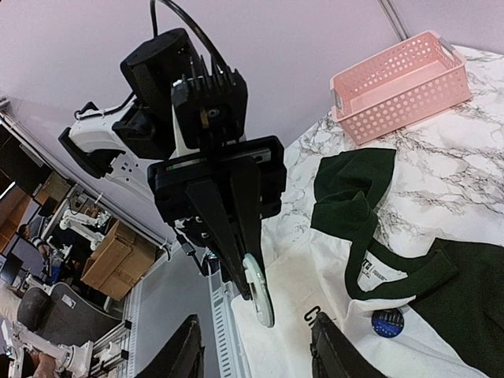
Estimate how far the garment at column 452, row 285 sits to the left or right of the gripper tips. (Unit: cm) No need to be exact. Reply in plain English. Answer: The lateral move that lines the hand up with the garment at column 452, row 285 is 23 centimetres right.
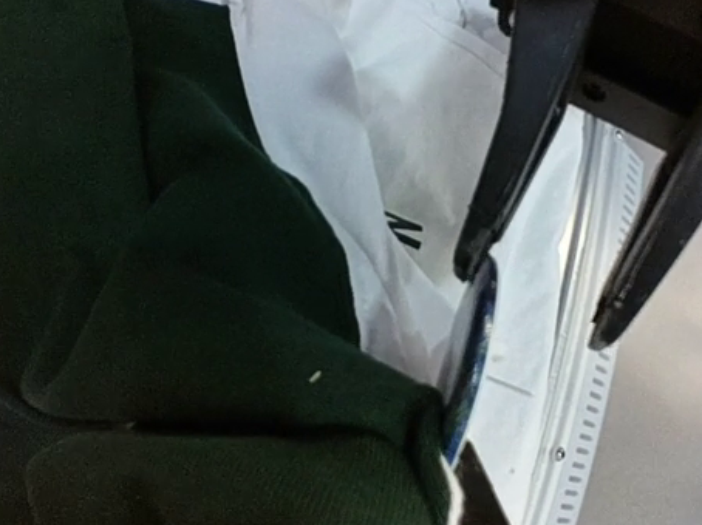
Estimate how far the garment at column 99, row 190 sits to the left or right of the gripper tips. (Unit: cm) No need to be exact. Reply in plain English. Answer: The lateral move that lines the hand up with the garment at column 99, row 190 is 12 centimetres left.
